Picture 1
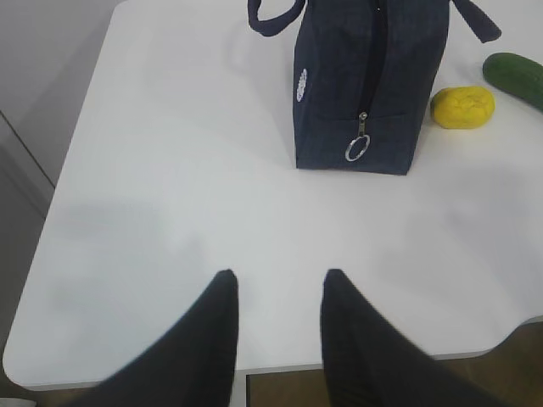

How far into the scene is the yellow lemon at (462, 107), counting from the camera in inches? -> 19.2
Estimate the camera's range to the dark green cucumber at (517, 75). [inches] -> 20.5
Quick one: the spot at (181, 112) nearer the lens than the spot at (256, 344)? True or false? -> False
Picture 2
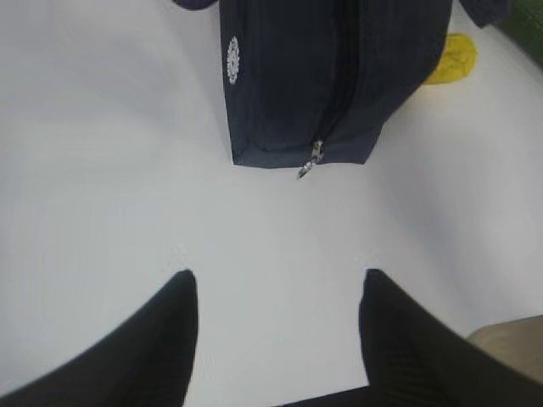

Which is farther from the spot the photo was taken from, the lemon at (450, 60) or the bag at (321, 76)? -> lemon
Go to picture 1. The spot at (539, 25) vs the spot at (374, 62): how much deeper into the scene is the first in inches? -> 9.4
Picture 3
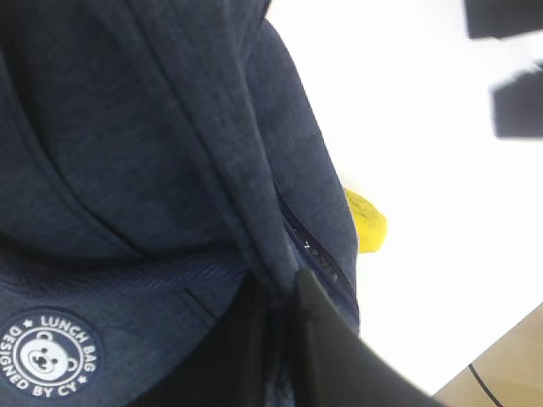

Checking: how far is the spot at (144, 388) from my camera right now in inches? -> 5.0
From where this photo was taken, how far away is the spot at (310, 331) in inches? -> 3.3
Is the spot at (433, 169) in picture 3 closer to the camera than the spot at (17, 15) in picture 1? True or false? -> True
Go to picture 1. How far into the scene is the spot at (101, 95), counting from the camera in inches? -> 21.8
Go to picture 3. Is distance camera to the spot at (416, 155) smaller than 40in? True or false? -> True
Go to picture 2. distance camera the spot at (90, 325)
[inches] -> 13.9
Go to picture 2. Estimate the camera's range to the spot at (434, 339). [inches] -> 3.2
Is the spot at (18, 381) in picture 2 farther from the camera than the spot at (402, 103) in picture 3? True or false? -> False
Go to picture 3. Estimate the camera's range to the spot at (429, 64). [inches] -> 16.6
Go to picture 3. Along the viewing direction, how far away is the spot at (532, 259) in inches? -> 18.6
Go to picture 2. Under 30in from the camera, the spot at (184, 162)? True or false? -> True
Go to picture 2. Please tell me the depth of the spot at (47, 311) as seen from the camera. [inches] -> 13.9
